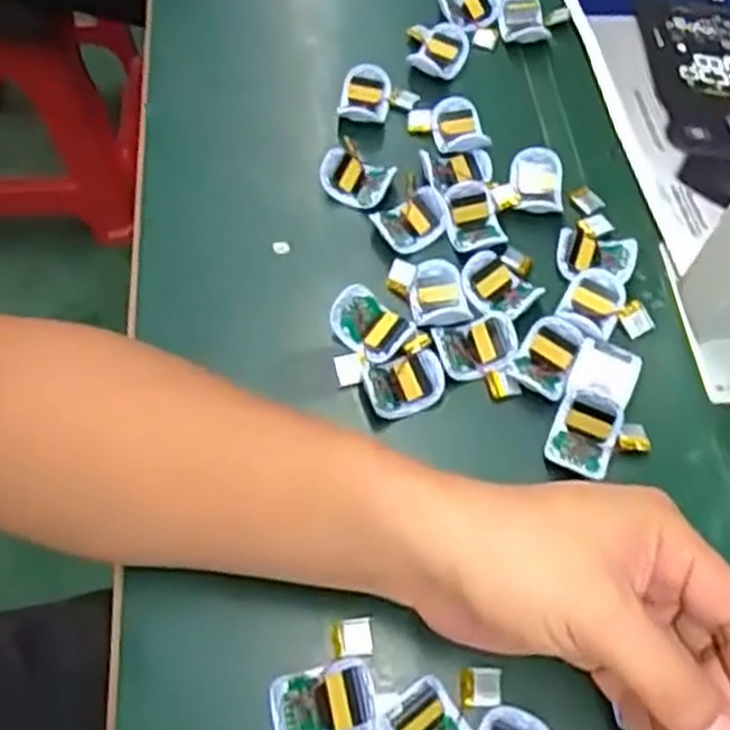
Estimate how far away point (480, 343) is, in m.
0.430
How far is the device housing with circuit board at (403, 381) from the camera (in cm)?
42.5
